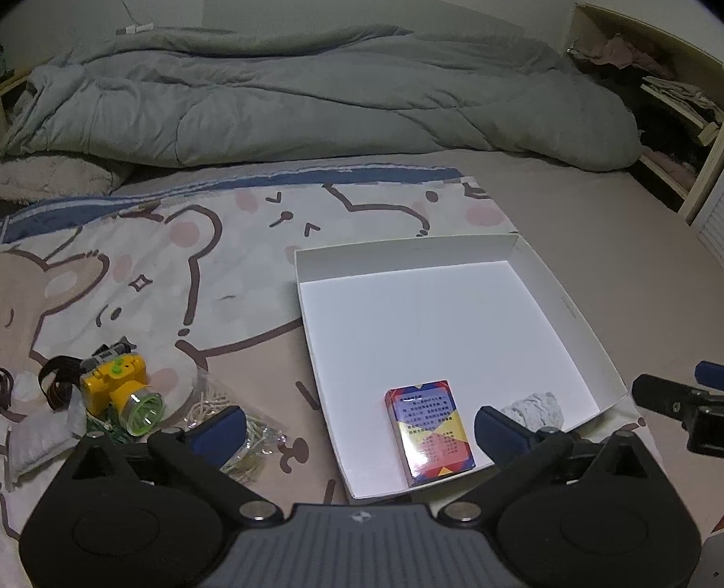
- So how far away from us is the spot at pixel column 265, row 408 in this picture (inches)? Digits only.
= 11.6
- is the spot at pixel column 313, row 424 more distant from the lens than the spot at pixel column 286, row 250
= no
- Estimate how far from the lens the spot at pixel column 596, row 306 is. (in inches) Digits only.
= 18.1
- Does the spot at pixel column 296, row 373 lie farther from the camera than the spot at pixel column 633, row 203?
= no
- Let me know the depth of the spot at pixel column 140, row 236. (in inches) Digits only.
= 16.7
